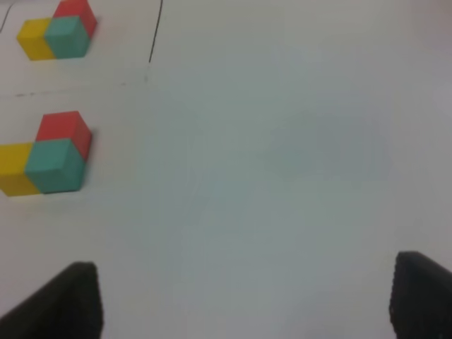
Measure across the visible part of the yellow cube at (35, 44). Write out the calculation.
Actual size ≈ 5.3 cm
Opposite edges: (33, 20), (37, 59)
Size in pixels = √((37 - 33)² + (59 - 20)²) = 39 px
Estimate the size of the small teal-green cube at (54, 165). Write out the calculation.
Actual size ≈ 5.9 cm
Opposite edges: (26, 168), (84, 163)
Size in pixels = √((84 - 26)² + (168 - 163)²) = 58 px
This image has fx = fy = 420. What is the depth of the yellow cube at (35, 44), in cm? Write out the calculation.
Distance from the camera = focal length × actual size / size in pixels = 420 × 5.3 / 39 = 57.1 cm
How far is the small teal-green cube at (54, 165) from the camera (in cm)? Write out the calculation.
Distance from the camera = focal length × actual size / size in pixels = 420 × 5.9 / 58 = 42.7 cm
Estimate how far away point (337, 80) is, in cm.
50.4
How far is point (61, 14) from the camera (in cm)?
60.1
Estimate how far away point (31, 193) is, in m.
0.46
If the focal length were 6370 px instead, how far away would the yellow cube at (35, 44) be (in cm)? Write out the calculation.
Distance from the camera = focal length × actual size / size in pixels = 6370 × 5.3 / 39 = 865.7 cm
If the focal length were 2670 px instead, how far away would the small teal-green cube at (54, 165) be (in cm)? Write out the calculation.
Distance from the camera = focal length × actual size / size in pixels = 2670 × 5.9 / 58 = 271.6 cm
